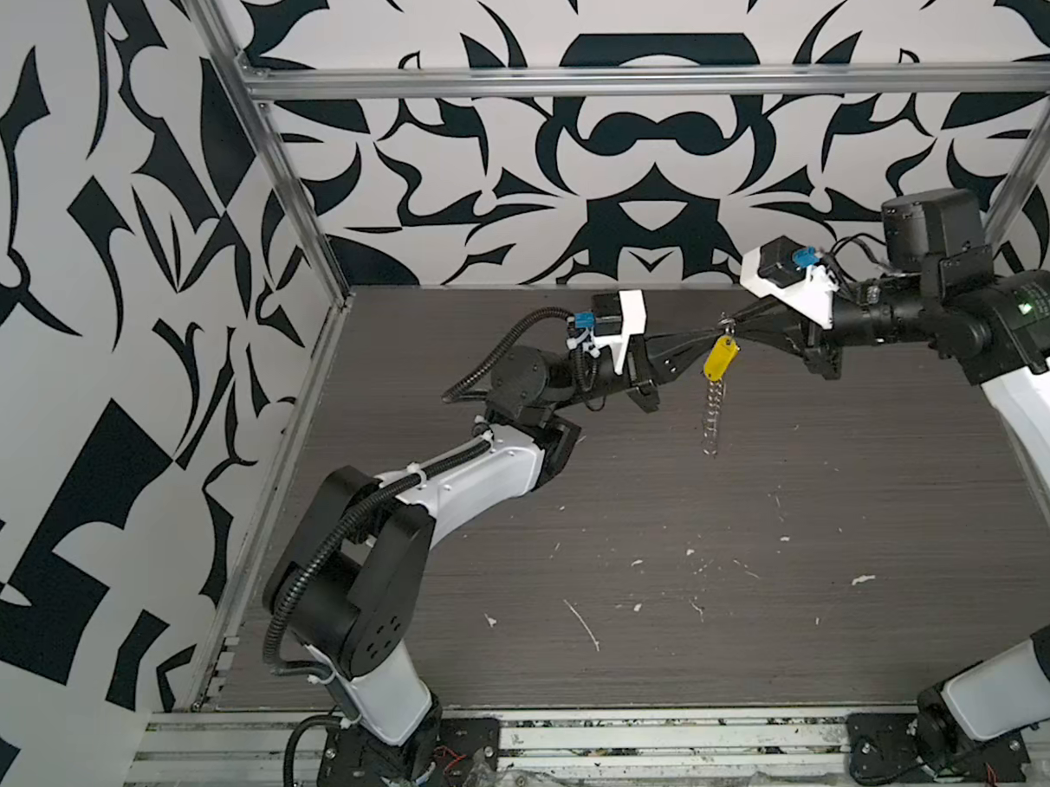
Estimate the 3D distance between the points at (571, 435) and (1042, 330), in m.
0.422
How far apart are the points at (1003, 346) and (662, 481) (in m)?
0.601
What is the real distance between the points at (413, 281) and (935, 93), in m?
0.944
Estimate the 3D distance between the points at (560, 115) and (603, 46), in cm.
12.9
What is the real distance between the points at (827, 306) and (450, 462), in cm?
35.0
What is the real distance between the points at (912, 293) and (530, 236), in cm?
77.3
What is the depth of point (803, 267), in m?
0.520
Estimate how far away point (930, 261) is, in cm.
51.0
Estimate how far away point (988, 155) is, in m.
1.061
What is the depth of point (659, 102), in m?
0.994
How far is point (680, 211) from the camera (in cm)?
115.1
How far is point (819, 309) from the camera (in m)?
0.552
